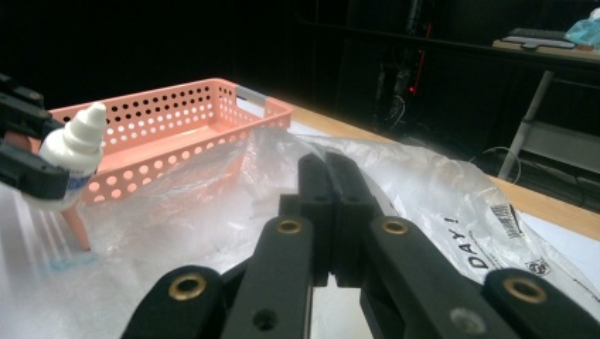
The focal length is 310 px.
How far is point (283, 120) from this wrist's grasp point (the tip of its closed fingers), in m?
0.307

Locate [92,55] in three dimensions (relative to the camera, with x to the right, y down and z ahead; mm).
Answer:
(-585, -322, 864)

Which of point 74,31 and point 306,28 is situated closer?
point 74,31

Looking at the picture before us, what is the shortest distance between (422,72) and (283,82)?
0.925 m

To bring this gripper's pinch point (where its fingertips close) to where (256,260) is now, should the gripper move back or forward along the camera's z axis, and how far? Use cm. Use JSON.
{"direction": "back", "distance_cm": 5.2}

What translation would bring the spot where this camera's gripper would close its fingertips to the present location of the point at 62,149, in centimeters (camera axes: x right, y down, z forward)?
(-15.0, -1.9, 7.0)

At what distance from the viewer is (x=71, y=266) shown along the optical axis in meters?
0.288

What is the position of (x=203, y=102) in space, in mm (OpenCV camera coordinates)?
(-168, -117, 536)

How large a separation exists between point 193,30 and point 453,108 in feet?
4.649

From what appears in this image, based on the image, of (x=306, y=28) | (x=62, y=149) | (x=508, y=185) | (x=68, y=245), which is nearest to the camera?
(x=62, y=149)

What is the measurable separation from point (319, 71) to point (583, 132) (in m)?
1.160

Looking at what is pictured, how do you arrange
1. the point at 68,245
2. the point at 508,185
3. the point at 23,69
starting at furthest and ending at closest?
the point at 23,69 → the point at 508,185 → the point at 68,245

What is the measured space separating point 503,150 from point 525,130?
0.206 metres

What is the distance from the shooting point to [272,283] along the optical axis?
0.054m

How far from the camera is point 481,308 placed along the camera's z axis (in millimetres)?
49

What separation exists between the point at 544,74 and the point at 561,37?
260 millimetres

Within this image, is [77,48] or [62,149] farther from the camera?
[77,48]

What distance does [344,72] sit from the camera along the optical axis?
1.677 metres

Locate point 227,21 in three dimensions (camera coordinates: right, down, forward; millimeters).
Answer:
(-277, -564, 1170)

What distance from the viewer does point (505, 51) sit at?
0.866 m

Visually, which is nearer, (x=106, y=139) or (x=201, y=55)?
(x=106, y=139)

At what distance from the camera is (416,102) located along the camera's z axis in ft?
6.324

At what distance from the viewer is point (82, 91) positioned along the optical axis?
0.877 m

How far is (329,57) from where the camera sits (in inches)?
61.09

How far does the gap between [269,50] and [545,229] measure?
49.13 inches

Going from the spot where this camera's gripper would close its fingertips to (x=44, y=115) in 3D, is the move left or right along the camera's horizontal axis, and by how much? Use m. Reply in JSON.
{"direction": "left", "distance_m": 0.182}

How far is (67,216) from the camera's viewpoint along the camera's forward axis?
27.8 cm
